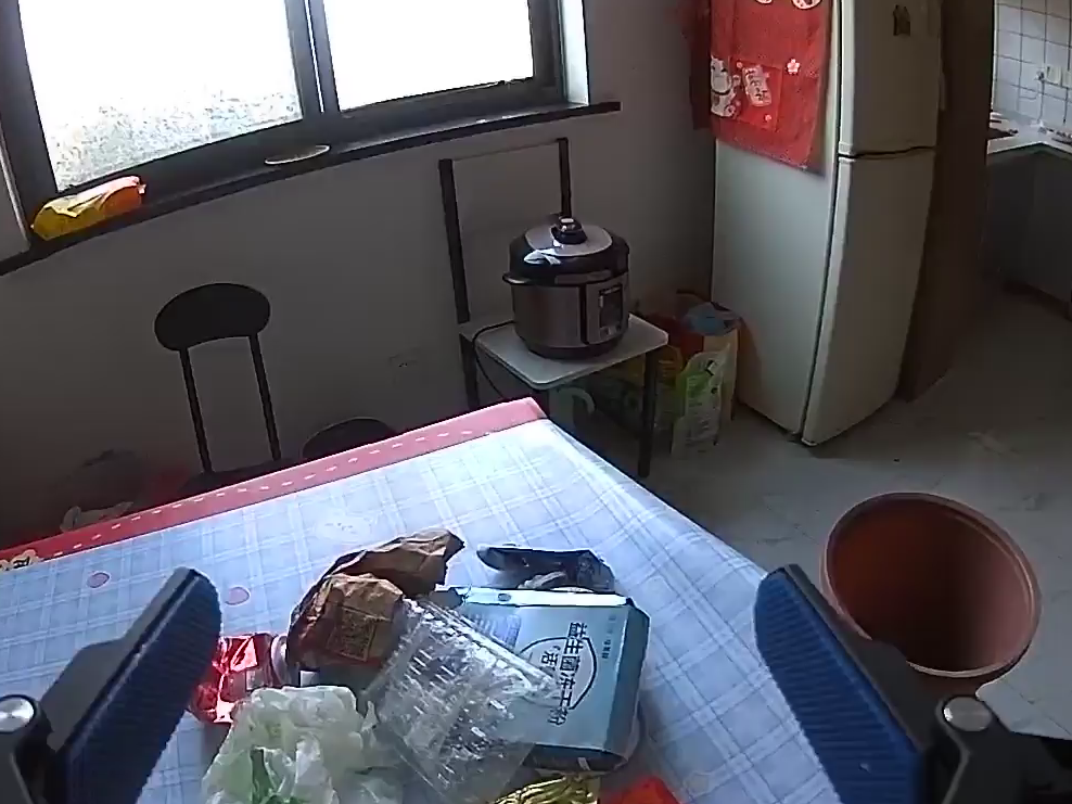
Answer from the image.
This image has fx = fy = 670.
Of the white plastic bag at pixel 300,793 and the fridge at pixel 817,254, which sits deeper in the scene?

Of the white plastic bag at pixel 300,793 and the fridge at pixel 817,254, the one farther from the camera is the fridge.

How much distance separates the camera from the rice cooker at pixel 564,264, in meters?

The distance from the camera to the rice cooker at pixel 564,264 is 1.398m.

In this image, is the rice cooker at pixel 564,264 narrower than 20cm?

no

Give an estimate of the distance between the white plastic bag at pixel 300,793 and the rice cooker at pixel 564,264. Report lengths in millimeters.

In the real scene, the white plastic bag at pixel 300,793 and the rice cooker at pixel 564,264 are separated by 1221mm, point to point.

